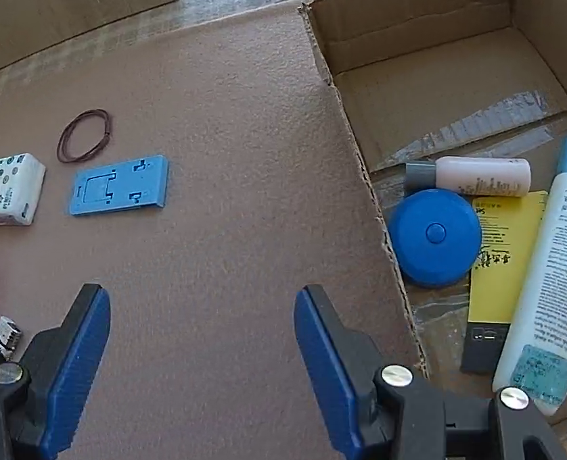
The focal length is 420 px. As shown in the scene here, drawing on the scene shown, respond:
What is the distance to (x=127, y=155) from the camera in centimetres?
28.5

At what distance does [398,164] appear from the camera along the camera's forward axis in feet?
0.760

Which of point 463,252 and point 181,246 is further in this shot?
point 181,246

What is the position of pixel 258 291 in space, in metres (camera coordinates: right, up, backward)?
(-0.013, -0.034, -0.230)

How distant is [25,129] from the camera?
32.9 cm

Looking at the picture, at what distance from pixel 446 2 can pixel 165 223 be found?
0.766 feet

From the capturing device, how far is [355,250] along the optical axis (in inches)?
8.89

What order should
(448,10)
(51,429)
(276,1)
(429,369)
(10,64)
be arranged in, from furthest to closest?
1. (10,64)
2. (276,1)
3. (448,10)
4. (429,369)
5. (51,429)

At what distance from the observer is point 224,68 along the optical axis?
0.295 meters

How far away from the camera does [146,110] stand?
298mm

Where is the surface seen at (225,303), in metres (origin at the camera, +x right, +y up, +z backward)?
(-0.031, -0.042, -0.231)

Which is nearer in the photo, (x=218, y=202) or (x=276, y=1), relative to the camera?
(x=218, y=202)

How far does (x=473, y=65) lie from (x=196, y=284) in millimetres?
226

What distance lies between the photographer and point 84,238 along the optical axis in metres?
0.267

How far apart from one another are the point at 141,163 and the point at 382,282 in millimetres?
175

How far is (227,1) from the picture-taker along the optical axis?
32.9 cm

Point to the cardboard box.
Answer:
(341, 69)

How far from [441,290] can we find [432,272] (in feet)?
0.049
